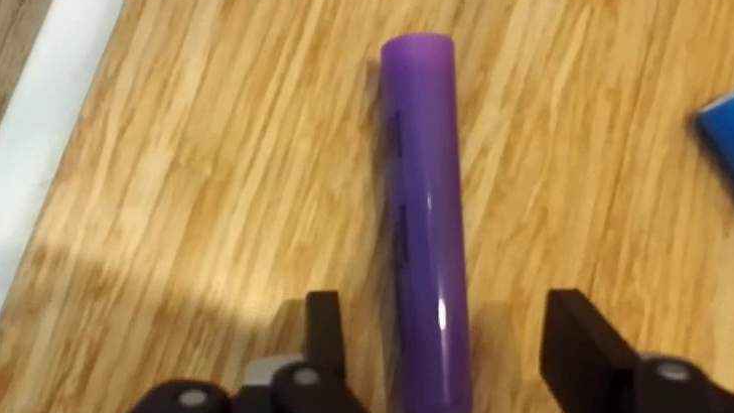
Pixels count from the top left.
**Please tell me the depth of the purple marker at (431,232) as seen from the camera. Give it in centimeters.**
approximately 17.5 centimeters

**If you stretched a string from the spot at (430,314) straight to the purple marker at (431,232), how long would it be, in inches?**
approximately 0.8 inches

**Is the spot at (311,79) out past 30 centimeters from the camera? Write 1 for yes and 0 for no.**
0

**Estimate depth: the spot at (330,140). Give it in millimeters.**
approximately 189 millimeters

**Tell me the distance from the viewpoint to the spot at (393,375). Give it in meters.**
approximately 0.182 meters

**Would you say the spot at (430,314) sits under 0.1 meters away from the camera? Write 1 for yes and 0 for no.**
0

